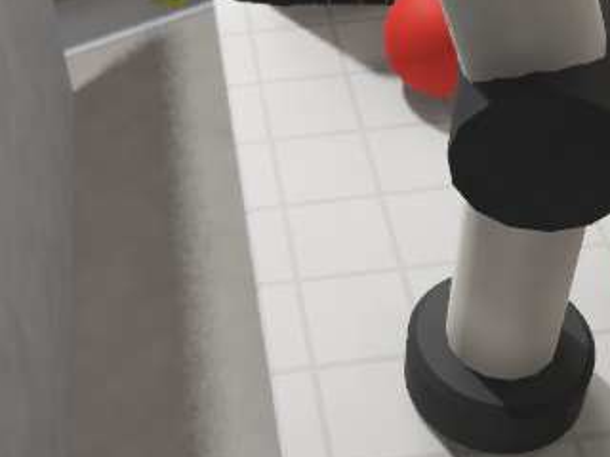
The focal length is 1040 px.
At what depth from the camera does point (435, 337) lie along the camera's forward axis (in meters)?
0.462

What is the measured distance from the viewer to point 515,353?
43.2 cm

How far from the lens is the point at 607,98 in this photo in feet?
1.066

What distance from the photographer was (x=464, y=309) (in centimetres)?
43.1

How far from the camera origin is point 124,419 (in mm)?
1402

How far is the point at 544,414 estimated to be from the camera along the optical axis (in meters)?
0.439

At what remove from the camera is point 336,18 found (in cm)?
68.5
